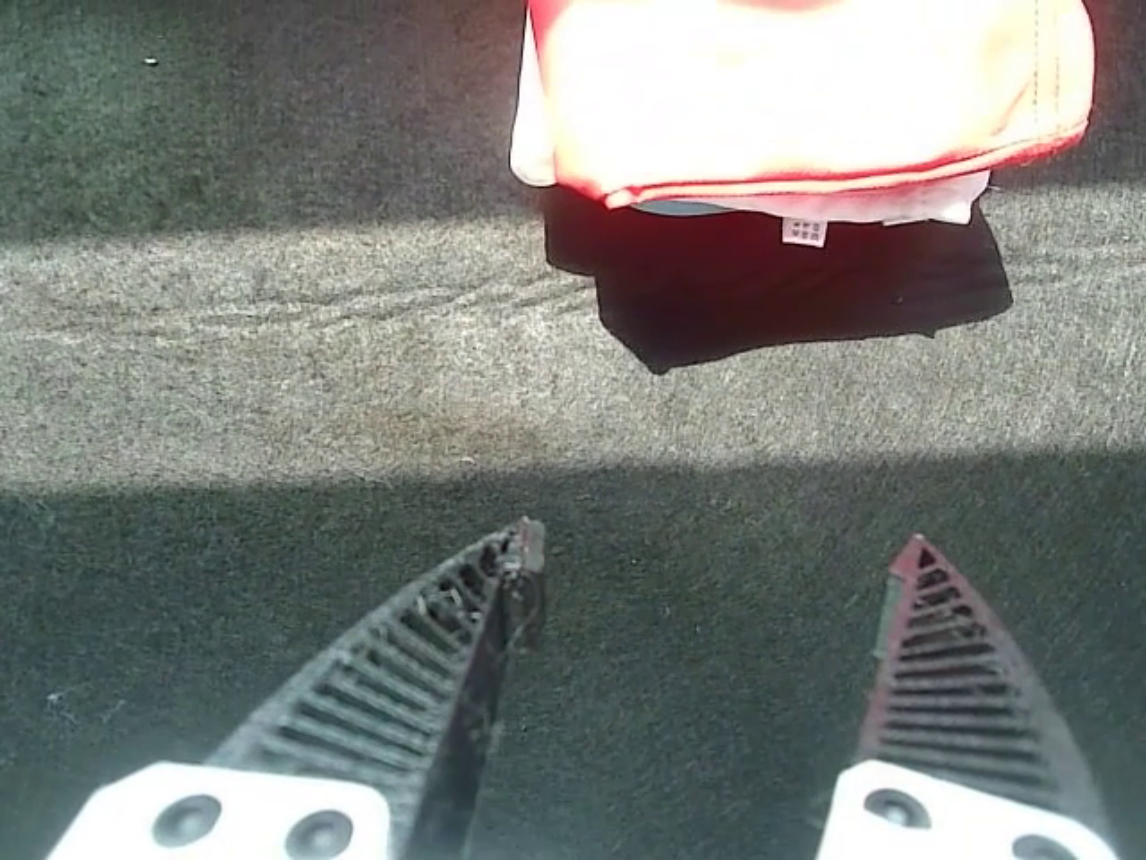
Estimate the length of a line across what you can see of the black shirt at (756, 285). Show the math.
True size ≈ 15.8 cm
Edges: (596, 280), (1011, 295)
Size in pixels = √((1011 − 596)² + (295 − 280)²) = 415 px
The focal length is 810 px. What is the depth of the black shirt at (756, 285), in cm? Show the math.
Depth = focal length × true size ÷ size in pixels = 810 × 15.8 ÷ 415 = 30.8 cm
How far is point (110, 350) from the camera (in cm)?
29.3
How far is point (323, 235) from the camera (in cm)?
30.0
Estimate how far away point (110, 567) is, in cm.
28.7
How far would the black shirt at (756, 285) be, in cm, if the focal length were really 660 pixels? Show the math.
Depth = focal length × true size ÷ size in pixels = 660 × 15.8 ÷ 415 = 25.1 cm
